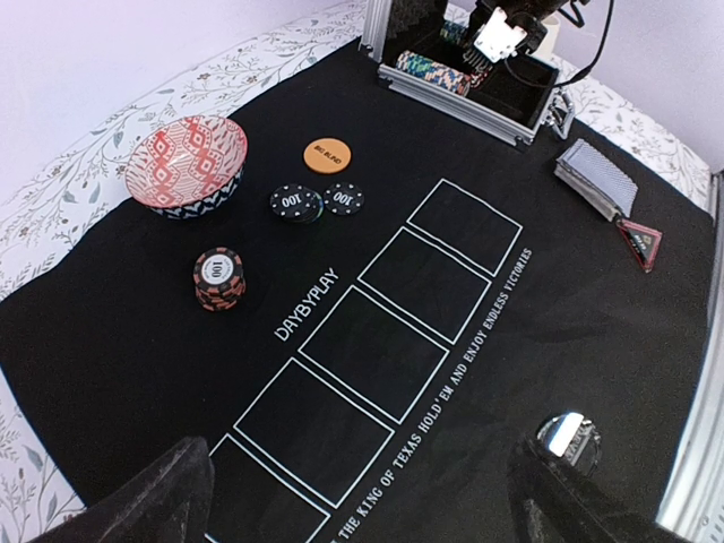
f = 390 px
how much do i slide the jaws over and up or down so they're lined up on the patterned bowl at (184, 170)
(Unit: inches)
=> 7.0 to the left / 0.9 up
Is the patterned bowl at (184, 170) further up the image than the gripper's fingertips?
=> yes
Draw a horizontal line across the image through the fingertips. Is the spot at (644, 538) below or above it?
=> below
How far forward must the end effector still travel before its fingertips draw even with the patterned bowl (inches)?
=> 11.9
